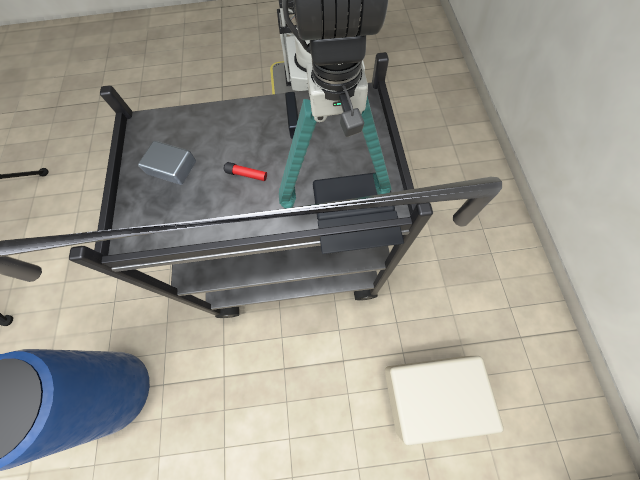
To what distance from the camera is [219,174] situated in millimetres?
858

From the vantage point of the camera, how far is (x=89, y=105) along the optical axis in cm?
220.9

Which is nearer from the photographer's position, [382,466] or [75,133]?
[382,466]

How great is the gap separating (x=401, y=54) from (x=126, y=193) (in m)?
2.230

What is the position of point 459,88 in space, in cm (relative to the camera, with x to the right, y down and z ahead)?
(98.0, -106.5, 214.6)

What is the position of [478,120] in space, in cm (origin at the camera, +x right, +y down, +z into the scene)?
(105.8, -79.8, 203.9)

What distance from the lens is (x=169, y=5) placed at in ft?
8.489

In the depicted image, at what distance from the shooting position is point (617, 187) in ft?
4.129

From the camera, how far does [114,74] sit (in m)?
2.314

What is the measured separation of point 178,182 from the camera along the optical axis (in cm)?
83.3

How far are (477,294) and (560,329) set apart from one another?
1.379 ft

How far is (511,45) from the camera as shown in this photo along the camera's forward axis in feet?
5.776

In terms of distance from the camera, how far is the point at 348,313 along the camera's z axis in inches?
63.36

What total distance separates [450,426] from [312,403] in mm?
609

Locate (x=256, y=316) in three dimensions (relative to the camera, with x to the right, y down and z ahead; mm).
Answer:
(-337, 406, 1620)

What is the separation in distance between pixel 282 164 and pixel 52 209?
6.154ft

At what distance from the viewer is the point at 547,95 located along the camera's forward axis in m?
1.552

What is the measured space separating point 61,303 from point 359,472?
177.0 centimetres

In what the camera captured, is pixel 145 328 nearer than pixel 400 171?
No

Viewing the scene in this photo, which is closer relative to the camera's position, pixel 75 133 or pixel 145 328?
pixel 145 328

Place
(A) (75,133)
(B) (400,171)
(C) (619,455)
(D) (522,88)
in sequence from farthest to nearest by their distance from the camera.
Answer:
1. (A) (75,133)
2. (D) (522,88)
3. (C) (619,455)
4. (B) (400,171)

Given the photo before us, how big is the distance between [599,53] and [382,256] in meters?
1.253

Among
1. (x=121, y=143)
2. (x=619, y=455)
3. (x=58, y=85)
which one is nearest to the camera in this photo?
(x=121, y=143)
